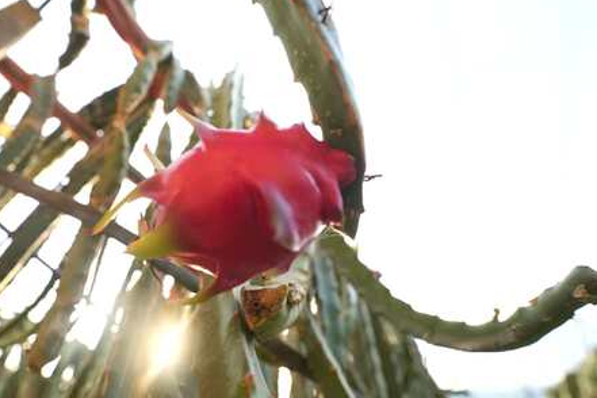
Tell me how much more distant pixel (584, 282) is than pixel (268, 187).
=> Pixel (584, 282) sits 12.8 cm further back.
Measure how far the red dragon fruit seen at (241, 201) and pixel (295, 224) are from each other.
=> 2.9 cm
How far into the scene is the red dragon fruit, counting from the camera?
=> 54.4 cm from the camera.
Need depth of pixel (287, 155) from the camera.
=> 57.5 cm, roughly.
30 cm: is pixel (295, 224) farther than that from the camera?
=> Yes
